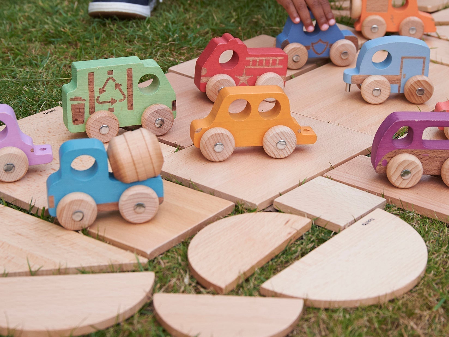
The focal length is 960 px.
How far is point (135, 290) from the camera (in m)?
0.764
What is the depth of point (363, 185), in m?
0.881
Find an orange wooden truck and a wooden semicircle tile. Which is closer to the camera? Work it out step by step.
Orange wooden truck: at (390, 12), depth ≈ 118.2 cm
Wooden semicircle tile: at (355, 265), depth ≈ 79.2 cm
Compare the depths: 79.2 < 118.2
Answer: wooden semicircle tile
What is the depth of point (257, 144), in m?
0.921
